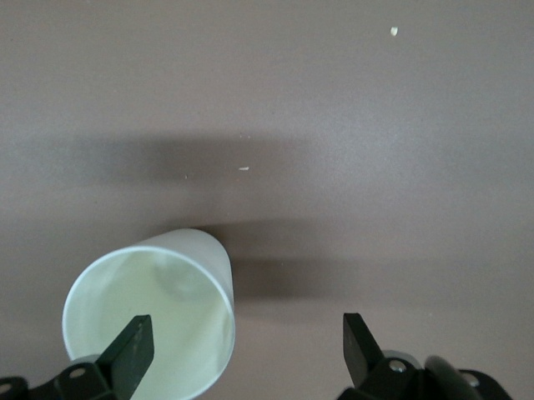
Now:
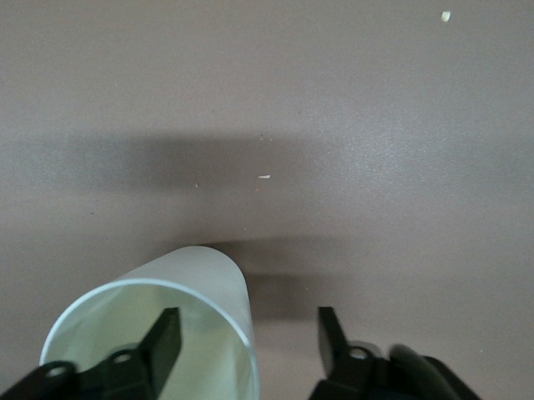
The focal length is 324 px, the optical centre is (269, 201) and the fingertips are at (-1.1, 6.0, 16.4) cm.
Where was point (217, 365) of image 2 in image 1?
[208, 325]
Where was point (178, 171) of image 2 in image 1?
[169, 164]
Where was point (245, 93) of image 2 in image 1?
[226, 97]
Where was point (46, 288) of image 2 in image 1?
[56, 268]
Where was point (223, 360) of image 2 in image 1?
[212, 323]
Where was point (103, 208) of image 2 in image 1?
[105, 198]
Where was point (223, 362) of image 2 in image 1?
[212, 324]
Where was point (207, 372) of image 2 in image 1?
[198, 332]
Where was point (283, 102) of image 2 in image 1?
[258, 104]
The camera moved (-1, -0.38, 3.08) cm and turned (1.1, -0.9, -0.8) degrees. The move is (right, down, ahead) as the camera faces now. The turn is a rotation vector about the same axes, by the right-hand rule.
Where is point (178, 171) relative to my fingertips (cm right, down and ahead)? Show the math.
Same point in image 1: (169, 164)
Lens distortion: small
Corrected for the turn = (169, 164) rotated by (-1.1, 0.9, 0.8) degrees = (175, 169)
Disparity in x = 175 - 178 = -3 px, too small to triangulate
Depth by eye: about 18.2 cm
Right of the camera = (x - centre x) * depth / focal length = (178 - 269) * 18.2 / 324 = -5.1 cm
Down from the camera = (y - centre y) * depth / focal length = (171 - 201) * 18.2 / 324 = -1.7 cm
From the fingertips = (right, down, depth) - fingertips = (-5.1, -1.7, 18.2) - (-1.1, 6.0, 16.4) = (-4.0, -7.7, 1.8) cm
Between the fingers? no
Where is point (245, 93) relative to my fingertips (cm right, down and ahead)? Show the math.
Same point in image 1: (226, 97)
Lens distortion: small
Corrected for the turn = (226, 97) rotated by (-1.1, 0.9, 0.8) degrees = (233, 103)
Disparity in x = 233 - 245 = -12 px
Pixels from centre = 233 - 269 = -36 px
Depth = (focal length * move right - pixels from centre * move ahead) / disparity = (324 * (-1) - (-36) * 3.08) / (-12) = (-324 - (-110.88)) / (-12) = -213.12 / (-12) = 17.8 cm
Right of the camera = (x - centre x) * depth / focal length = (245 - 269) * 17.8 / 324 = -1.3 cm
Down from the camera = (y - centre y) * depth / focal length = (93 - 201) * 17.8 / 324 = -5.9 cm
From the fingertips = (right, down, depth) - fingertips = (-1.3, -5.9, 17.8) - (-1.1, 6.0, 16.4) = (-0.2, -11.9, 1.4) cm
Between the fingers? no
